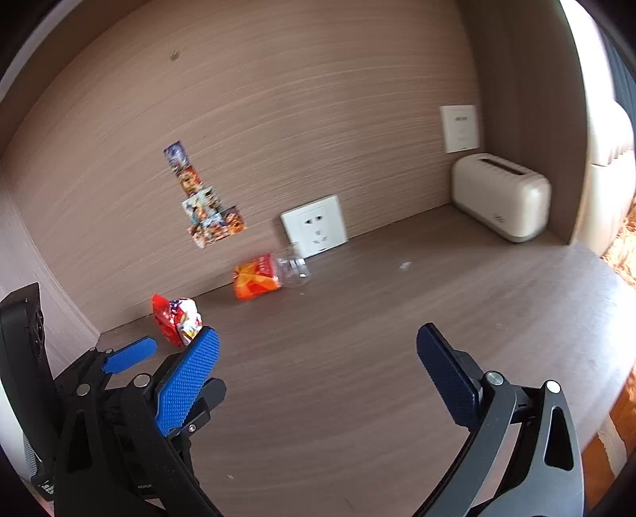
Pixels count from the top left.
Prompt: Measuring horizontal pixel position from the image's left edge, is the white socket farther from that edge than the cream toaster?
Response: No.

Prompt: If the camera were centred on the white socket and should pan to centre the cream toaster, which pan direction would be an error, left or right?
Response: Left.

